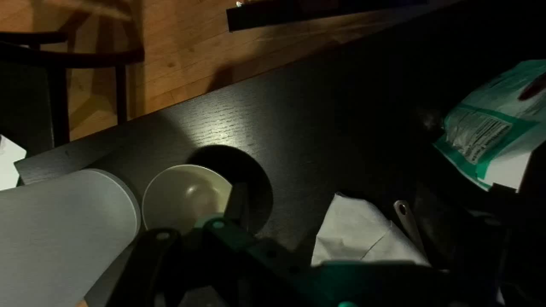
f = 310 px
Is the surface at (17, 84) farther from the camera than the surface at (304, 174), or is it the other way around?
Between the surface at (17, 84) and the surface at (304, 174), the more distant from the lens is the surface at (17, 84).

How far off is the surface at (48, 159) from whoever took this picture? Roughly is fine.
The scene depth at the surface at (48, 159) is 23 inches.

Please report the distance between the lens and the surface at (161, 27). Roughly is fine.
The camera is separated from the surface at (161, 27) by 52 inches.

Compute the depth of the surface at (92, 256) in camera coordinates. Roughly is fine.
Judging by eye, the surface at (92, 256) is 18 inches from the camera.

